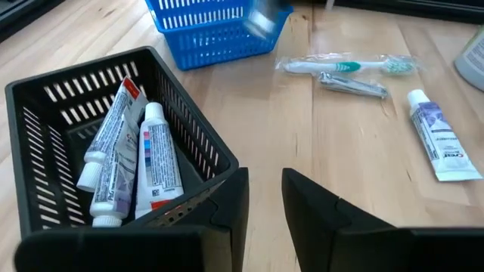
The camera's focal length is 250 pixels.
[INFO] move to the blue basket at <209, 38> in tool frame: Left: 2 in, then up: 3 in, then forward: 7 in.
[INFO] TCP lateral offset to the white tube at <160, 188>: Left: 3 in.
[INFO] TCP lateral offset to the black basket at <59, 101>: Left: 6 in.
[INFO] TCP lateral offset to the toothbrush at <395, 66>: Right: 7 in.
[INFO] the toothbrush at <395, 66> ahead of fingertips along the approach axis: 9 in.
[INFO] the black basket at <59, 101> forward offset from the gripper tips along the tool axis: 4 in.
